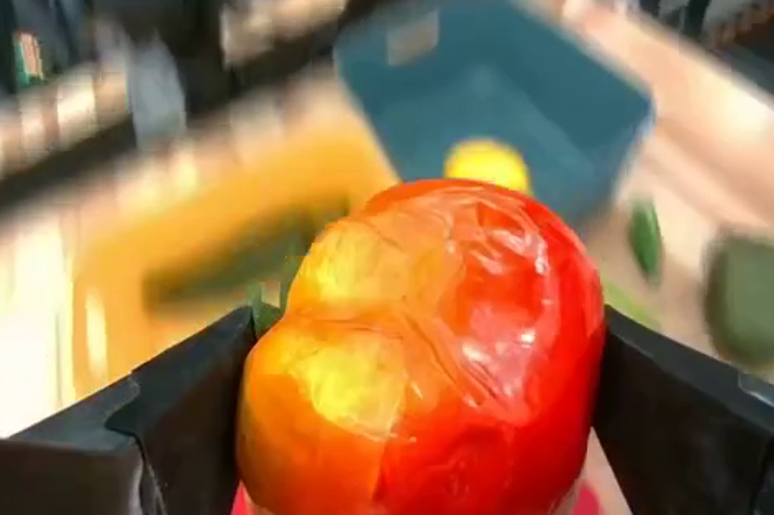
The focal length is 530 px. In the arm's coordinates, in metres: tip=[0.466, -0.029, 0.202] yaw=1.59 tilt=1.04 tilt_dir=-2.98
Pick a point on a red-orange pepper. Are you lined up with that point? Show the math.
Red-orange pepper: pixel (422, 358)
Spot straight below the gripper: (418, 335)
Error right in the picture ≈ 0.004 m
Error up in the picture ≈ -0.019 m
Picture right, in the arm's axes = (cos(yaw), sin(yaw)) = (cos(1.59), sin(1.59)) = (-0.019, 1.000)
Picture up, in the arm's axes = (-sin(yaw), cos(yaw)) = (-1.000, -0.019)
Move = error right · picture right + error up · picture up = 0.004 · (-0.019, 1.000) + (-0.019) · (-1.000, -0.019) = (0.019, 0.004) m
Goal = tip + move = (0.466, -0.029) + (0.019, 0.004) = (0.485, -0.025) m
Distance to move = √(0.019² + 0.004²) = 0.019 m
Lined up (within 0.02 m)? 0.019 < 0.02, so yes
